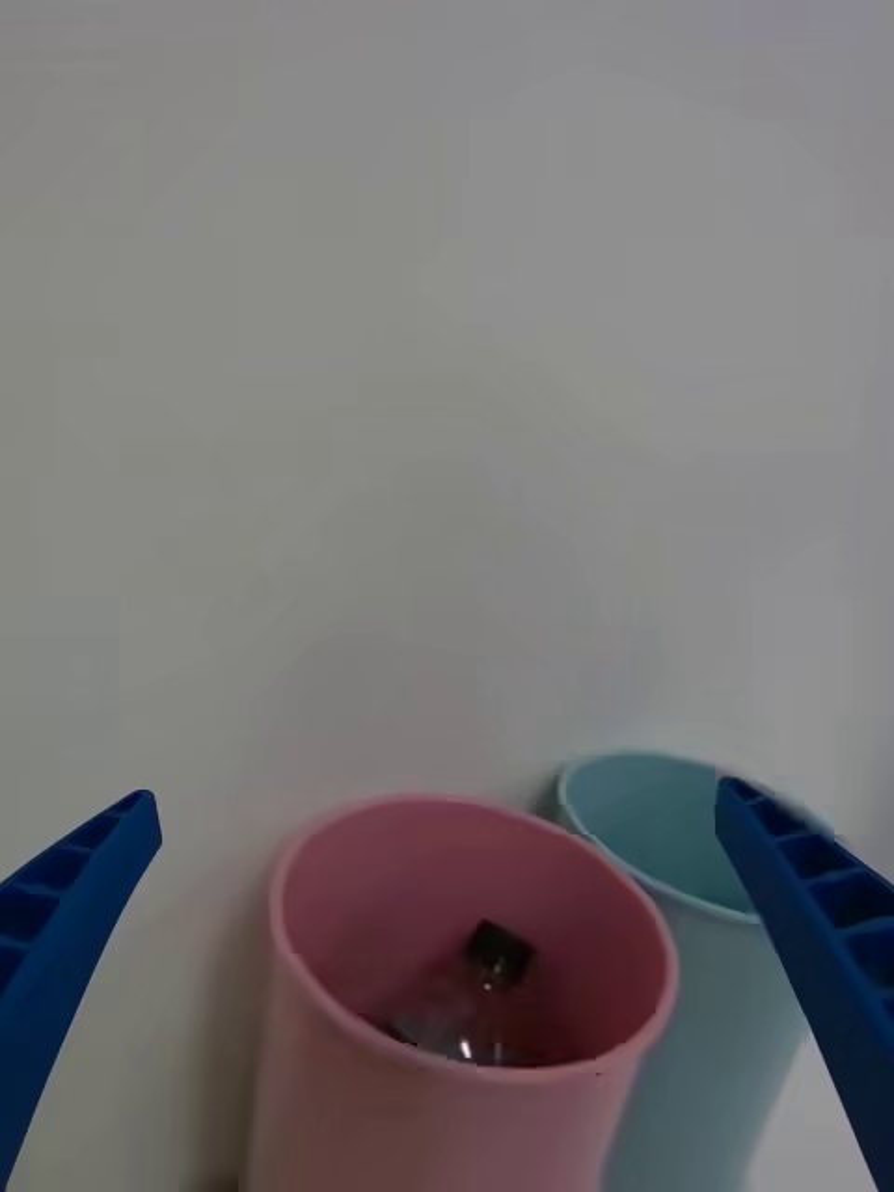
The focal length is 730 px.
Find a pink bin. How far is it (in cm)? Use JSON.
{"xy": [349, 913], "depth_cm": 35.7}
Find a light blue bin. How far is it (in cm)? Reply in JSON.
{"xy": [734, 1032], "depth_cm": 33.9}
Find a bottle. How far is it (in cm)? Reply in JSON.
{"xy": [466, 1008], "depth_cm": 37.8}
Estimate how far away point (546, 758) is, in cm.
42.3
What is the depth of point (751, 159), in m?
0.38
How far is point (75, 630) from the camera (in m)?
0.25
